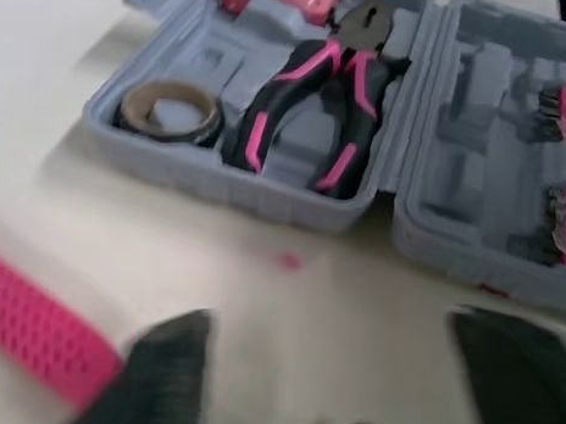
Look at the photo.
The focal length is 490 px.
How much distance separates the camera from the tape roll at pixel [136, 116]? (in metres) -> Its depth is about 0.184 metres.
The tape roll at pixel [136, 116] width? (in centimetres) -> Something like 3.8 centimetres.
